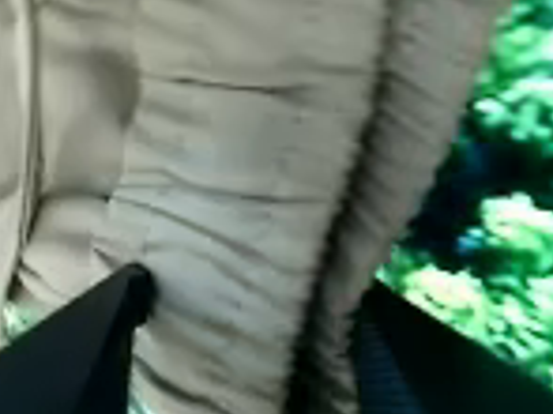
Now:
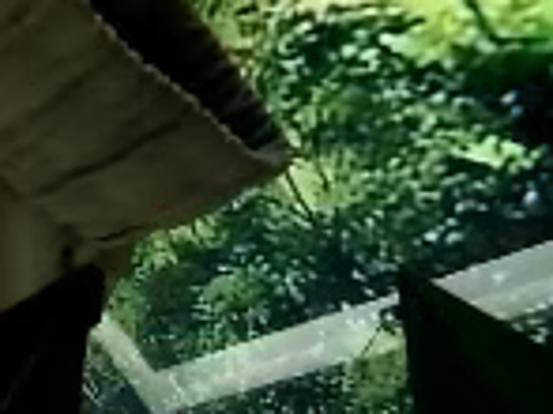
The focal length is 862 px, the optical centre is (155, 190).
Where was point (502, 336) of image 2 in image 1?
on the gripper
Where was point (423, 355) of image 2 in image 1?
on the gripper
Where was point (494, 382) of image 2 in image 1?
on the gripper
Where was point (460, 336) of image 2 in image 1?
on the gripper
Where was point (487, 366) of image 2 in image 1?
on the gripper
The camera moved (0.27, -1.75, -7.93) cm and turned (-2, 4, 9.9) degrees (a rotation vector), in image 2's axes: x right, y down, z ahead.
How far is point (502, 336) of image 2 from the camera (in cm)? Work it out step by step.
In image 1: it moves with the camera, so can't triangulate
Depth by eye ≈ 13.3 cm
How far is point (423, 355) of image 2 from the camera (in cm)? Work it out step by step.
In image 1: it moves with the camera, so can't triangulate
Depth by eye ≈ 14.8 cm
